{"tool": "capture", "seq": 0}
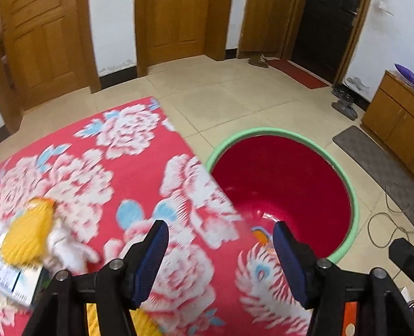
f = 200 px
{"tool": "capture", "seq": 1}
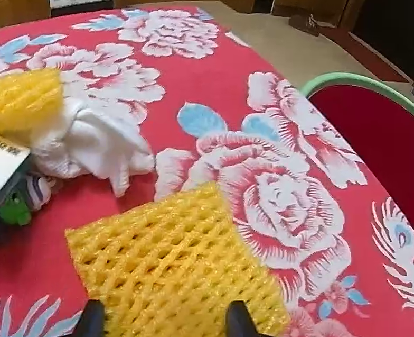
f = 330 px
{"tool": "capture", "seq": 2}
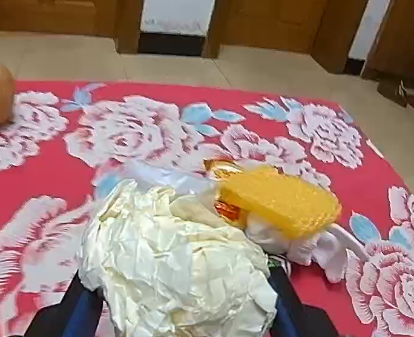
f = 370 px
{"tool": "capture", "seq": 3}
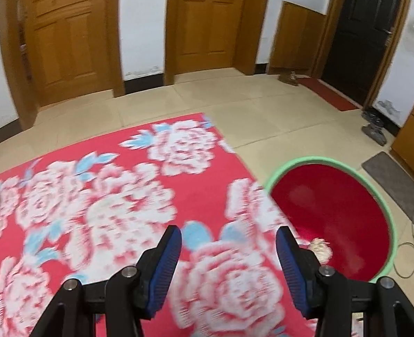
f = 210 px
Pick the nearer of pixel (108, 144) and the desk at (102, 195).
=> the desk at (102, 195)
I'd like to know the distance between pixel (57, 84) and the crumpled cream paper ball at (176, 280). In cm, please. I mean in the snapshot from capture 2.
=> approximately 36.5 centimetres
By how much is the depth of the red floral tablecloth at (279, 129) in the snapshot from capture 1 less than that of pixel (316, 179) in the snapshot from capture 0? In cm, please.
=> 10.7 centimetres
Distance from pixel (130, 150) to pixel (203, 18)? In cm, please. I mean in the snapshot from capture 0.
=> approximately 218.1 centimetres
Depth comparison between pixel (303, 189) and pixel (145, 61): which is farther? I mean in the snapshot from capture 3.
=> pixel (145, 61)
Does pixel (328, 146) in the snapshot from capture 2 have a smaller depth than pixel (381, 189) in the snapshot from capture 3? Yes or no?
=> yes
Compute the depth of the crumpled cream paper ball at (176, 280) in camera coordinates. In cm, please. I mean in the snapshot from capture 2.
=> approximately 9.6 centimetres
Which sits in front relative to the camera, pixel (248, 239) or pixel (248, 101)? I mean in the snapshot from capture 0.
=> pixel (248, 239)
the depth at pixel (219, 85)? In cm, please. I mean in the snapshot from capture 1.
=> approximately 25.8 centimetres
